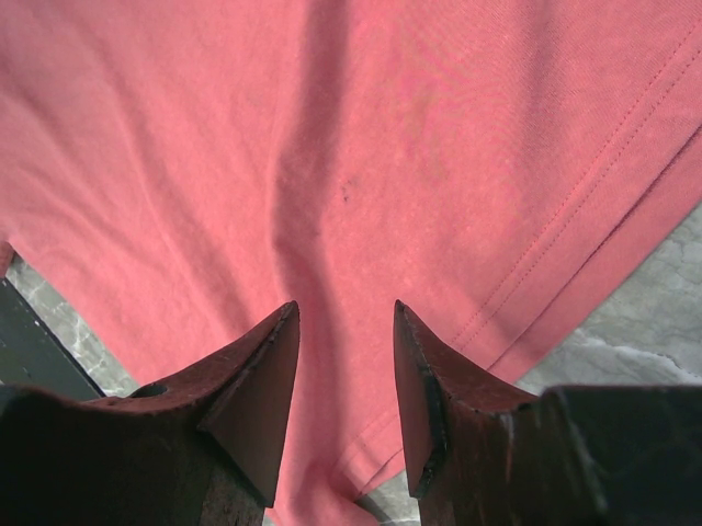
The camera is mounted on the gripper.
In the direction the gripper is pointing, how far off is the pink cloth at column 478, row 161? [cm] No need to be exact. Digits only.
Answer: 7
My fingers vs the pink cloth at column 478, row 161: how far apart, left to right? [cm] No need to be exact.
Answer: 5 right
